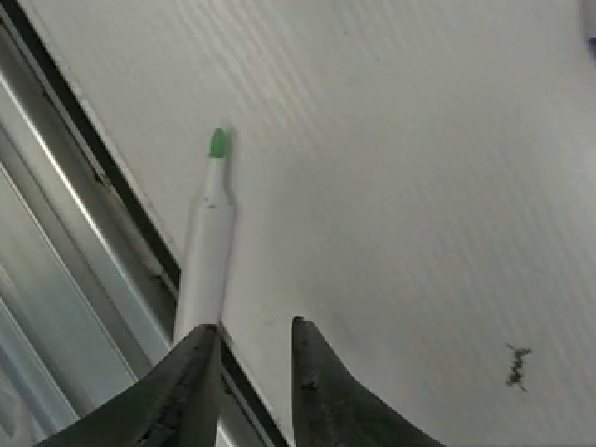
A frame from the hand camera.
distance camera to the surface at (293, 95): 17.9 centimeters
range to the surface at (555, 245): 17.2 centimeters
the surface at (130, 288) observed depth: 20.3 centimeters
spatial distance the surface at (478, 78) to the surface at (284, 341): 9.1 centimeters
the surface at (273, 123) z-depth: 18.2 centimeters
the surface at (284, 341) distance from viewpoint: 19.6 centimeters
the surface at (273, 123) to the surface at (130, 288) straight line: 6.9 centimeters
